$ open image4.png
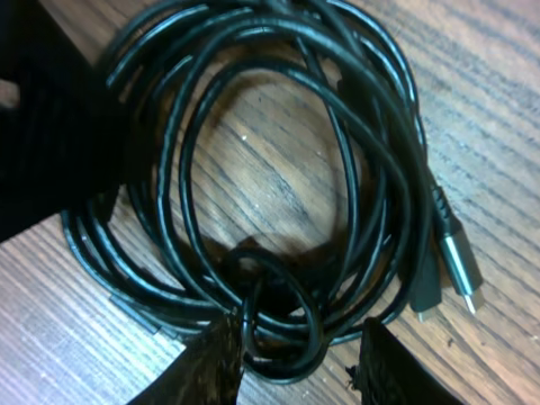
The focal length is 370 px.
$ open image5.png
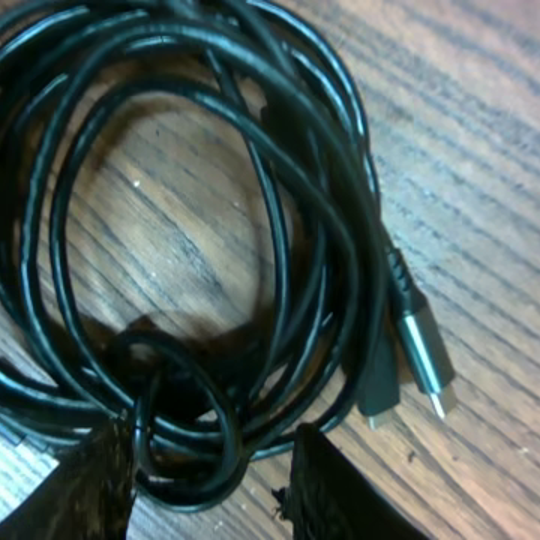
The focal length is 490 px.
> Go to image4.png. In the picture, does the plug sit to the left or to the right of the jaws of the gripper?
right
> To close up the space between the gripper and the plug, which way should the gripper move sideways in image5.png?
right
